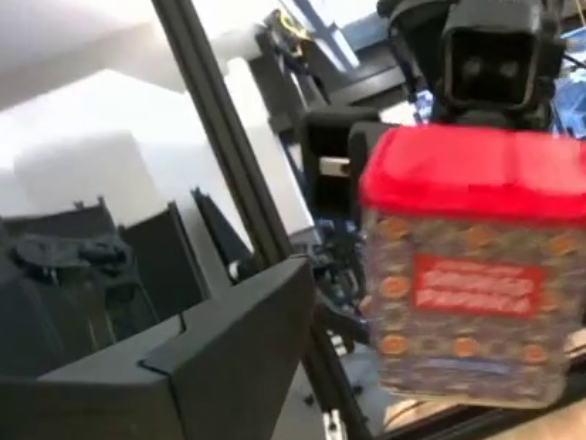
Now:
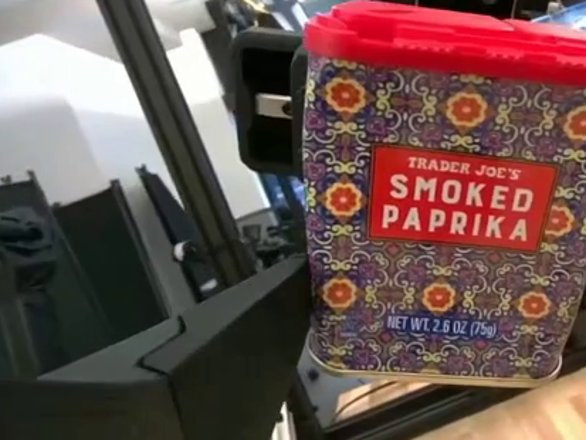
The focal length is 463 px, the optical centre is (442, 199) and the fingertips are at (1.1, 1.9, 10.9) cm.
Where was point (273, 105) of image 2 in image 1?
[333, 167]
